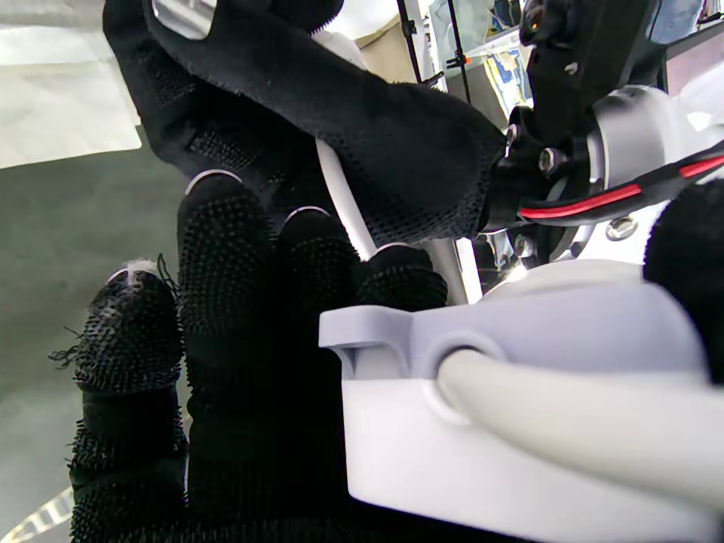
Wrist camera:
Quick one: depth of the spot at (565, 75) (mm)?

152

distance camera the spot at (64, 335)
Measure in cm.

55.1

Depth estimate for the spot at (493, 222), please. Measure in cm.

17.0

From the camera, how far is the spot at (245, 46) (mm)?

112

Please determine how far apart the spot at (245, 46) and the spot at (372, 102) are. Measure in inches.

1.6

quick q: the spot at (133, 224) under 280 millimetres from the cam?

Nope.

